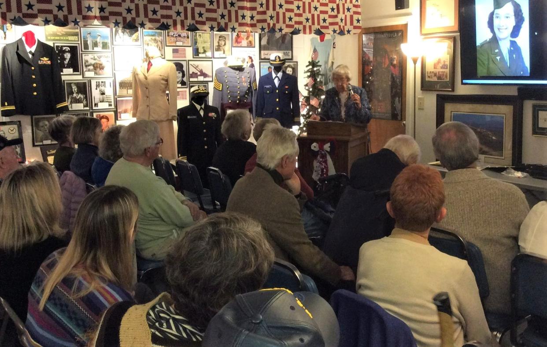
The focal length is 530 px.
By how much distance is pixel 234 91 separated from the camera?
6.96 meters

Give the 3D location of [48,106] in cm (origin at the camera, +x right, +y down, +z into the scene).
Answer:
(-245, -73, 580)

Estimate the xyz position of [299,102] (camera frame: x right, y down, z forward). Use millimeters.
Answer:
(359, -965, 7297)

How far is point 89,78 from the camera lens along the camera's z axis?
6203mm

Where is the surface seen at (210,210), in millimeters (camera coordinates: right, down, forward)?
(-534, 312, 4500)

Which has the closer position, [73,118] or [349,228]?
[349,228]

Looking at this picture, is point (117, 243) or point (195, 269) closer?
point (195, 269)

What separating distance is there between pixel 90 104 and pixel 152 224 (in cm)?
373

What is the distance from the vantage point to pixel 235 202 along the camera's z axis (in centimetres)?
257

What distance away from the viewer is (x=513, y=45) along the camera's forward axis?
15.6 feet

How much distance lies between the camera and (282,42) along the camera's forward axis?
779cm

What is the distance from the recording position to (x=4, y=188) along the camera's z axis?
2.19 m

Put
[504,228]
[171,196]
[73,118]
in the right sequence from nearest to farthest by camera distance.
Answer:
1. [504,228]
2. [171,196]
3. [73,118]

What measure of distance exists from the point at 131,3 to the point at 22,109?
78.7 inches

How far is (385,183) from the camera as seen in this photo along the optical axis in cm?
278

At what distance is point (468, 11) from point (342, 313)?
170 inches

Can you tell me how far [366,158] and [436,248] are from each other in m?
0.77

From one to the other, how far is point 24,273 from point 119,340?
3.68 ft

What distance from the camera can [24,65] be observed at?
18.5 feet

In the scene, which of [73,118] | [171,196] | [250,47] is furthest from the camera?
[250,47]

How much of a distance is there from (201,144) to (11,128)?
78.1 inches

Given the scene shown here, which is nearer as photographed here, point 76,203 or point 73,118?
point 76,203

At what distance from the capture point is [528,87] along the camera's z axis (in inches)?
189
